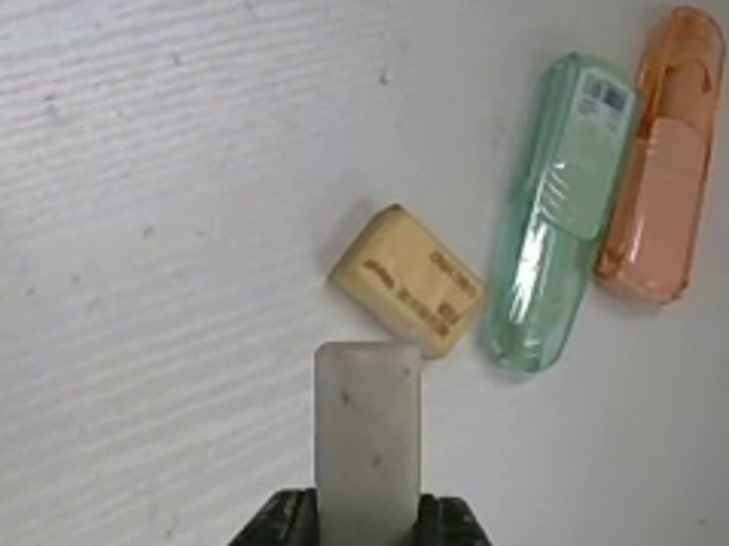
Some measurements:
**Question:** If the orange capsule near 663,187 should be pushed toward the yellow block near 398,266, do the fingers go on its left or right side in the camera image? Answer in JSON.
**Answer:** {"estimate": "right"}

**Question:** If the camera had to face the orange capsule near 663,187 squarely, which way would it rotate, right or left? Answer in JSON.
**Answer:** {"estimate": "right"}

